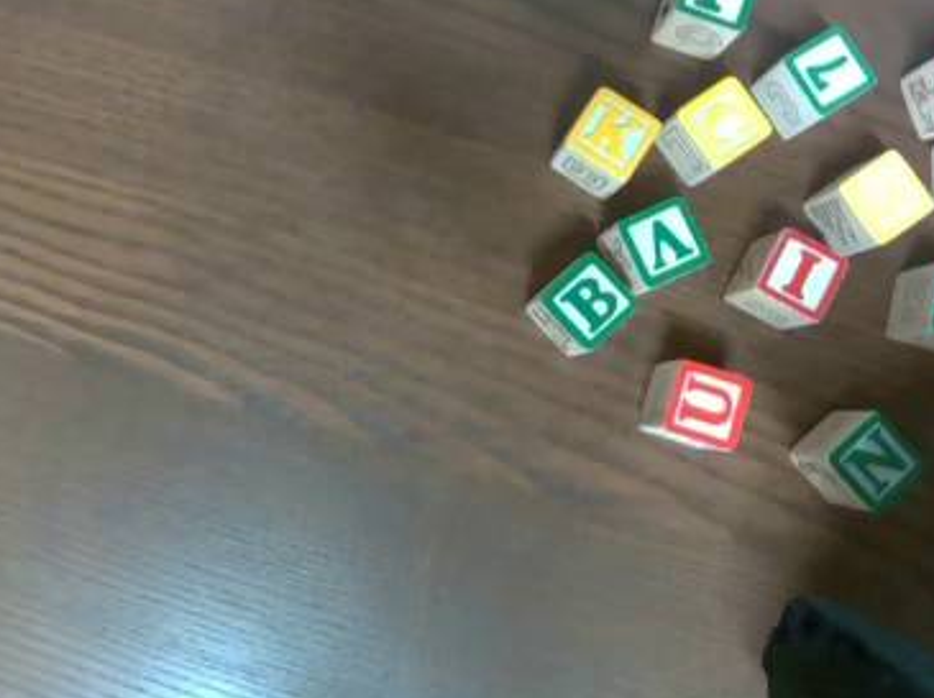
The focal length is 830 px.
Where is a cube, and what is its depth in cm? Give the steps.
Pixel: (789, 274)
Endpoints: (766, 320), (810, 239)
Apparent span = sqrt((810 - 766)^2 + (320 - 239)^2) = 92 px
Actual span ≈ 3.7 cm
Depth = focal length * actual span / apparent span = 830 * 3.7 / 92 = 33.4 cm
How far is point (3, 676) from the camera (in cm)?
35.2
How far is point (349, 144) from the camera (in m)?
0.370
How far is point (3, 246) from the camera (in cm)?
36.7
